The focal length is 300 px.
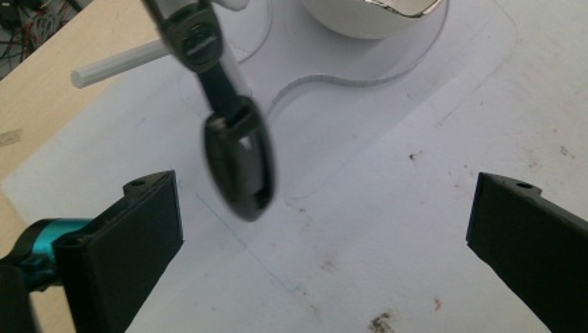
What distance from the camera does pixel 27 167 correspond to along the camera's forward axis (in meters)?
0.278

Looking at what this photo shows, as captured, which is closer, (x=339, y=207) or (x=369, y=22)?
(x=369, y=22)

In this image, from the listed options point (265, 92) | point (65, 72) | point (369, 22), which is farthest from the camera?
point (65, 72)

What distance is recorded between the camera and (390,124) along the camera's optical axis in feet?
0.934

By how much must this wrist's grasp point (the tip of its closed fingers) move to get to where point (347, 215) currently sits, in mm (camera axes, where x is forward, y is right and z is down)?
(166, 40, 38)

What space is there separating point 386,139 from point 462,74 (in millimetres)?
99

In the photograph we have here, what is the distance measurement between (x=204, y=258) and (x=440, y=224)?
0.725 feet

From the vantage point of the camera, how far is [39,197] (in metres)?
0.277

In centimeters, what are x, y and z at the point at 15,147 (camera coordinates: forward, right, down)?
(28.8, -26.9, -1.8)

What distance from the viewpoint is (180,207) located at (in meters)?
0.278

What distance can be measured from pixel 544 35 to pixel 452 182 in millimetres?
171

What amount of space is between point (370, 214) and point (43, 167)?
1.010 ft

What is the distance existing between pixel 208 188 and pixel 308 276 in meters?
0.123

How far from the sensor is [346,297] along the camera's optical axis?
0.275 metres

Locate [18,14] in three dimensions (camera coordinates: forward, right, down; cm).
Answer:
(102.8, -94.3, -52.1)

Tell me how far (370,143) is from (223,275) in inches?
7.19

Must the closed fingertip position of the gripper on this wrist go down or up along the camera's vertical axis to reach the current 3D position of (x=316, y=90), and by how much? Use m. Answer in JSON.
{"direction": "up", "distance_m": 0.079}

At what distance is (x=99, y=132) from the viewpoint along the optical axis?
0.920 ft

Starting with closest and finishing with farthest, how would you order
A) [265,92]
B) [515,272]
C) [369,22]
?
[515,272], [369,22], [265,92]

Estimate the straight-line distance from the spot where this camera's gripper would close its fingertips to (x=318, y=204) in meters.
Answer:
0.169

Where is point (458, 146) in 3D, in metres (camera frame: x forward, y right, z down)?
(0.284, 0.156, -0.019)

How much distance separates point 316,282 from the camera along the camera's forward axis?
27.6 cm

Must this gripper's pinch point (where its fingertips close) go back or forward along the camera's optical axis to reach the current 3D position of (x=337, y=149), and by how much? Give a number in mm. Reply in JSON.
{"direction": "forward", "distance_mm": 169}

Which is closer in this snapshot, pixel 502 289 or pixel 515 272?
pixel 515 272

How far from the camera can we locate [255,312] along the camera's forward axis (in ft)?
0.897

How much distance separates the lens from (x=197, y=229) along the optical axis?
277mm
